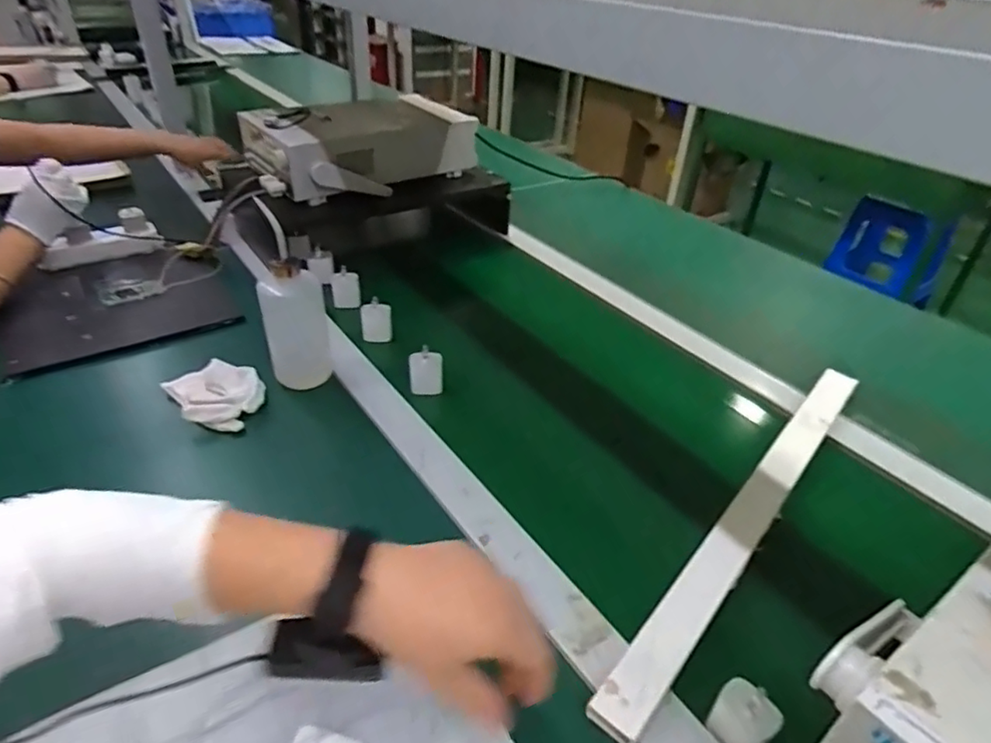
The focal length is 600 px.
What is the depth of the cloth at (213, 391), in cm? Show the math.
Edge pixels: (160, 386), (265, 386)
Real span ≈ 12.8 cm
Span in pixels = 265 - 160 = 105 px
Depth = focal length * real span / span in pixels = 600 * 12.8 / 105 = 73.1 cm
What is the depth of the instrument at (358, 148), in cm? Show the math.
Edge pixels: (243, 154), (477, 129)
Real span ≈ 41.8 cm
Span in pixels = sqrt((477 - 243)^2 + (154 - 129)^2) = 235 px
Depth = focal length * real span / span in pixels = 600 * 41.8 / 235 = 106.7 cm
